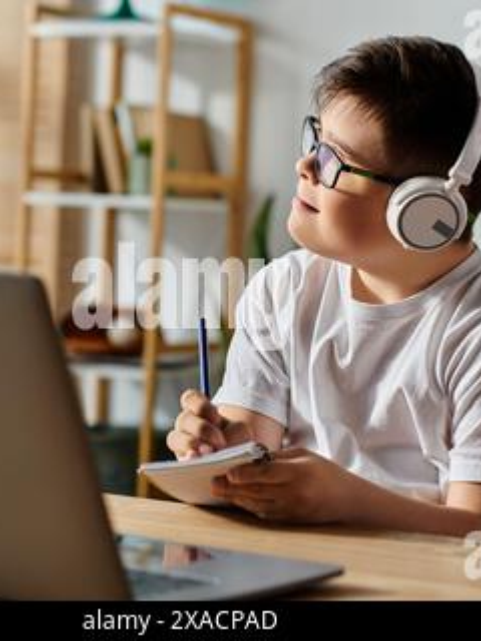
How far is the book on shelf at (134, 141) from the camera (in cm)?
421.1
